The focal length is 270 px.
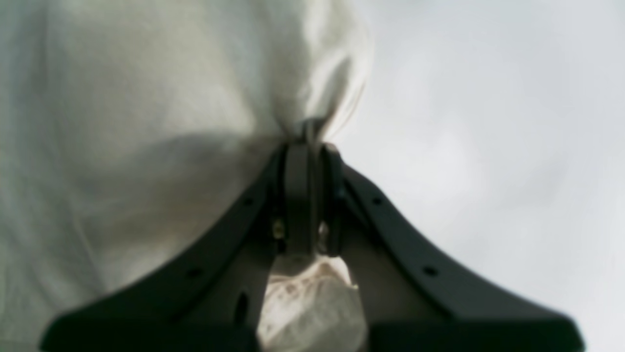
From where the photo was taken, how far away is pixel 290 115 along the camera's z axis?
0.110 metres

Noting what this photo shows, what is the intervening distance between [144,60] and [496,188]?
16.1cm

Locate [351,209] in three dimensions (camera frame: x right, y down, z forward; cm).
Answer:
(1.2, 1.0, 8.3)

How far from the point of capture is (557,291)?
5.32 inches

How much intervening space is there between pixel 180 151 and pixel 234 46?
48 mm

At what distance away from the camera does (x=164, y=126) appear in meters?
0.109

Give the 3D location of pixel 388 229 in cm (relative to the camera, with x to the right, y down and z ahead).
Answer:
(2.0, 1.4, 7.1)

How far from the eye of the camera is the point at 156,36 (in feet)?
0.337

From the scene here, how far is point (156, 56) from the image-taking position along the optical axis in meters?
0.104

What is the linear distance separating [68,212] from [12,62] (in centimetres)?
6.1

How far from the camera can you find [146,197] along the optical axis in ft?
0.372

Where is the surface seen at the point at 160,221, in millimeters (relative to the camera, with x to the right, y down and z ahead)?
(-67, 20, 117)

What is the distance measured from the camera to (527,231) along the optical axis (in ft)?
0.422

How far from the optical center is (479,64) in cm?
11.3

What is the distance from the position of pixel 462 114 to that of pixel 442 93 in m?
0.013

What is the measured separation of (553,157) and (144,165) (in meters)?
0.179

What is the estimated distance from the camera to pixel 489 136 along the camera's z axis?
119 mm
